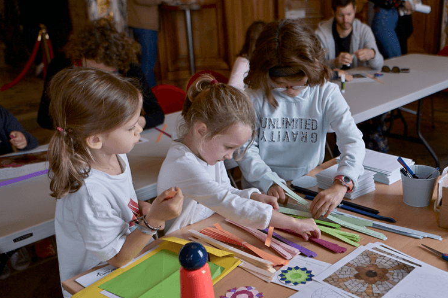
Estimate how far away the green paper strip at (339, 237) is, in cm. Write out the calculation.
Edges: (317, 225), (360, 245)
Physical span ≈ 13.4 cm
Span in the image = √((360 − 317)² + (245 − 225)²) = 47 px
Focal length ≈ 460 px
Distance = focal length × physical span / span in the image = 460 × 13.4 / 47 = 131.1 cm
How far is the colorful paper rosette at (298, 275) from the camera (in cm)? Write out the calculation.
Edges: (278, 275), (312, 280)
Physical span ≈ 8.6 cm
Span in the image = √((312 − 278)² + (280 − 275)²) = 34 px
Distance = focal length × physical span / span in the image = 460 × 8.6 / 34 = 116.4 cm
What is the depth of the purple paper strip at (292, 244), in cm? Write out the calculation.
Edges: (262, 229), (315, 257)
Physical span ≈ 16.3 cm
Span in the image = √((315 − 262)² + (257 − 229)²) = 60 px
Distance = focal length × physical span / span in the image = 460 × 16.3 / 60 = 125.0 cm
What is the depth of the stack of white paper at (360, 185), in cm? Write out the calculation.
Edges: (315, 176), (375, 187)
Physical span ≈ 21.2 cm
Span in the image = √((375 − 315)² + (187 − 176)²) = 61 px
Distance = focal length × physical span / span in the image = 460 × 21.2 / 61 = 159.9 cm
